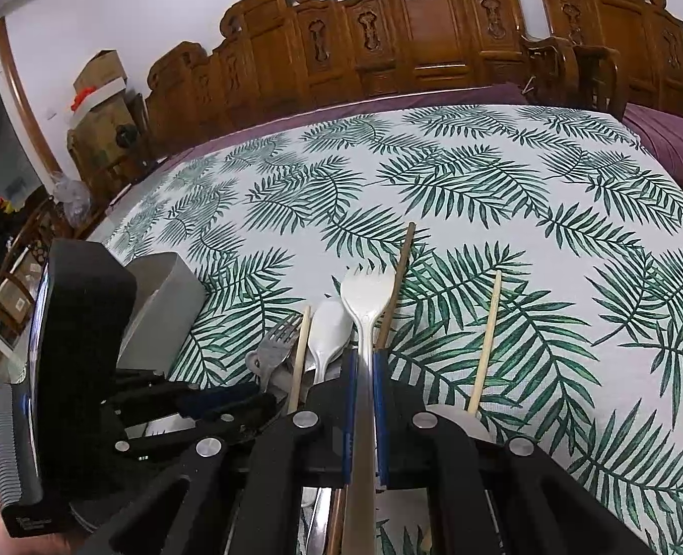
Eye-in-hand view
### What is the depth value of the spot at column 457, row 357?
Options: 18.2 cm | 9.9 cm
18.2 cm

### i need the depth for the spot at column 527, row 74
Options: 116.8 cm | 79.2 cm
79.2 cm

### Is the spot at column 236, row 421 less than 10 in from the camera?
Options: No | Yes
Yes

